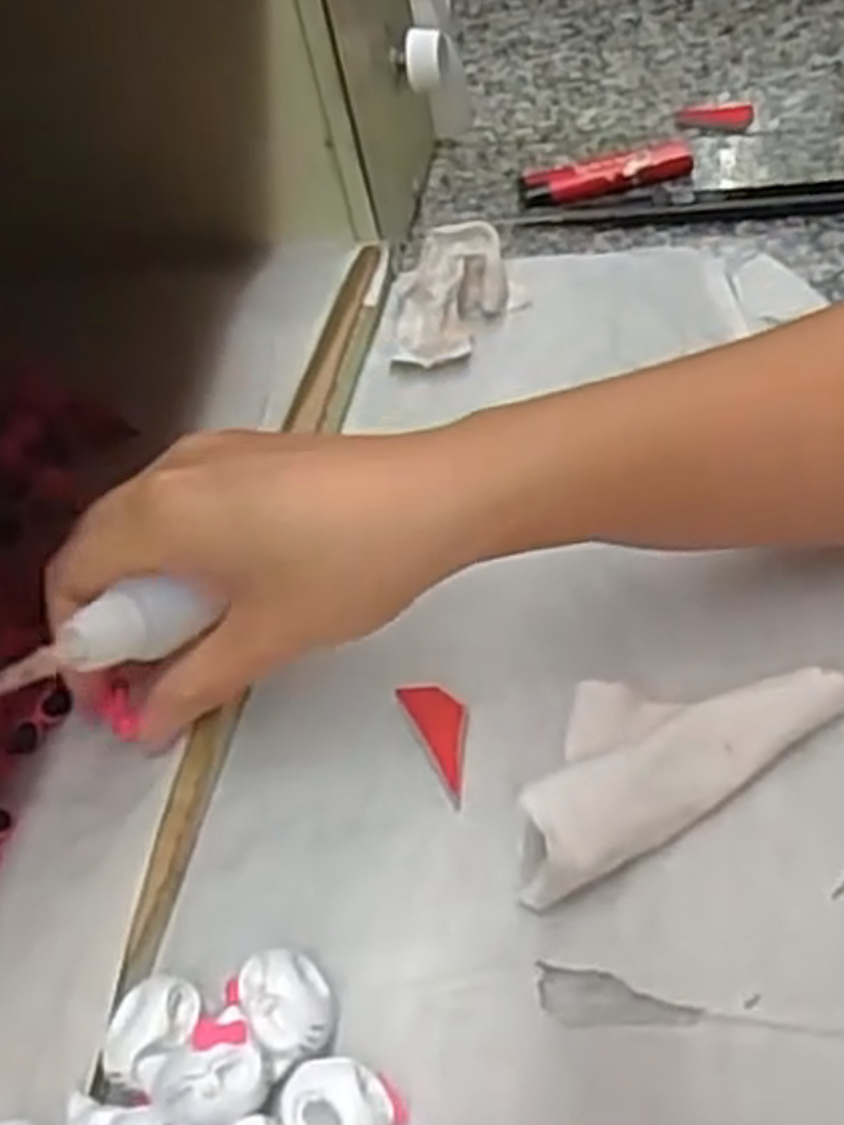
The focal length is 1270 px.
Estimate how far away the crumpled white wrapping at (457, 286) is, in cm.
47.3
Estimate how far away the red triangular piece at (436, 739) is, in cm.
35.3
